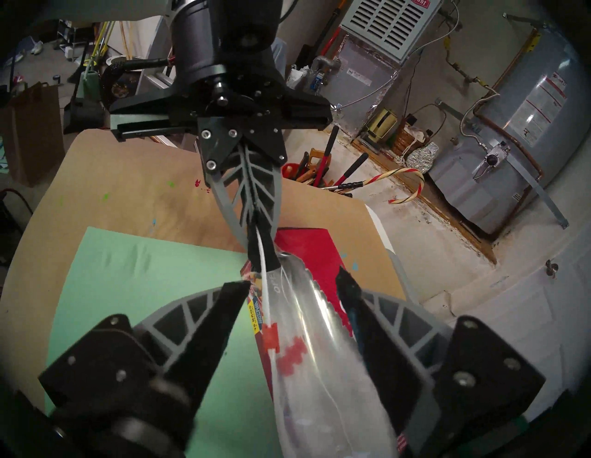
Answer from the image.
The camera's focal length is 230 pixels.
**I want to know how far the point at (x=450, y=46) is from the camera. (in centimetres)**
122.0

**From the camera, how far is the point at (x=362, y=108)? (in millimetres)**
1261

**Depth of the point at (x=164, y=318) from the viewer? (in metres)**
0.071

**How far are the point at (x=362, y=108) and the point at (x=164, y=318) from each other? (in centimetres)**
146.0

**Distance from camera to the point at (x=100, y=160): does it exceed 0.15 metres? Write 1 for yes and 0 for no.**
1

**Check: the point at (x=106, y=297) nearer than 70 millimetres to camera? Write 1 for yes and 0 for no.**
0

